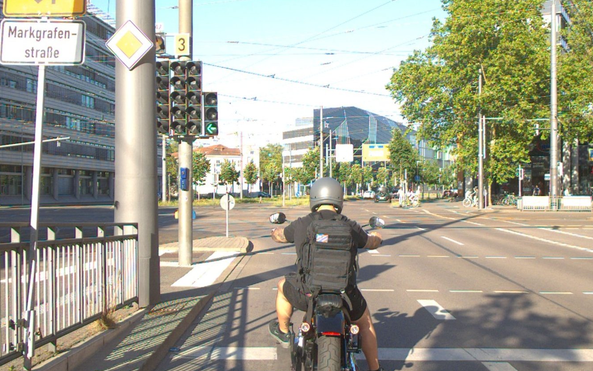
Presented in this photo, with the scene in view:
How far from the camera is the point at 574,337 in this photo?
24.7 feet

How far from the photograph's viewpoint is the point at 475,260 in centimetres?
1610

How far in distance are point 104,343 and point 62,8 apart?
104 inches

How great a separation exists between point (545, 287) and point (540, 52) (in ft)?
169

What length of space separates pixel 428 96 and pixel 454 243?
4324cm

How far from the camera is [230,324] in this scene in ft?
26.8

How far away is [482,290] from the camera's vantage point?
36.3ft

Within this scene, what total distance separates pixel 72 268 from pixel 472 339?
410 cm

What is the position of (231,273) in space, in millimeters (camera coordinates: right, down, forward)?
(-1170, 1490, 12865)

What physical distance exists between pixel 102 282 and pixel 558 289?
7.50m

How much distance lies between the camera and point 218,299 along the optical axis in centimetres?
987

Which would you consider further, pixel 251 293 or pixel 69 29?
pixel 251 293

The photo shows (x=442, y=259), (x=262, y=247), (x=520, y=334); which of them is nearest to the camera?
(x=520, y=334)

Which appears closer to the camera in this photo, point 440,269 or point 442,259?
point 440,269

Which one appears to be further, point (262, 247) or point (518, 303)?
point (262, 247)

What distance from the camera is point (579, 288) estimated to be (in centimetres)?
1145

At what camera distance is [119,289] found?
739 cm

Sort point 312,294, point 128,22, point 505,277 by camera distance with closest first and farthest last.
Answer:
point 312,294 < point 128,22 < point 505,277

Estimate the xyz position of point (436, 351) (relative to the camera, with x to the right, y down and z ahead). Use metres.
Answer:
(1.36, 1.53, 6.92)

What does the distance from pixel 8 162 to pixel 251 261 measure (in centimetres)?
7029

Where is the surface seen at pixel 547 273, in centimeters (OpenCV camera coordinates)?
(478, 160, 1354)

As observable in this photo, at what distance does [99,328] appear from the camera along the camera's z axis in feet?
22.2

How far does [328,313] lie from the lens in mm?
4700
